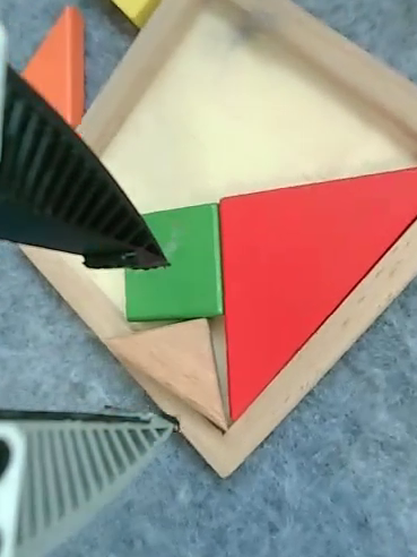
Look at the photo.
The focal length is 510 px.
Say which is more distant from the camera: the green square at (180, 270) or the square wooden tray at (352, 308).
The green square
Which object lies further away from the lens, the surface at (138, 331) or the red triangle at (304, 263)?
The surface at (138, 331)
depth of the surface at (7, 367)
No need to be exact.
20 cm
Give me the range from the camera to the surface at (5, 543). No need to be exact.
7 cm
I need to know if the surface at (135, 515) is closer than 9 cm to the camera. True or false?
False
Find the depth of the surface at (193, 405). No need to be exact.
16 cm
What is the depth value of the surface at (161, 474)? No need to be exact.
17 cm
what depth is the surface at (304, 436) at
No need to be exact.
15 cm
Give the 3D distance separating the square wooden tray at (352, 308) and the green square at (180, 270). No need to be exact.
6 cm
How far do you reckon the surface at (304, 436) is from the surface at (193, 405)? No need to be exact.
4 cm
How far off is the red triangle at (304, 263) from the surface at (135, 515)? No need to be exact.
10 cm
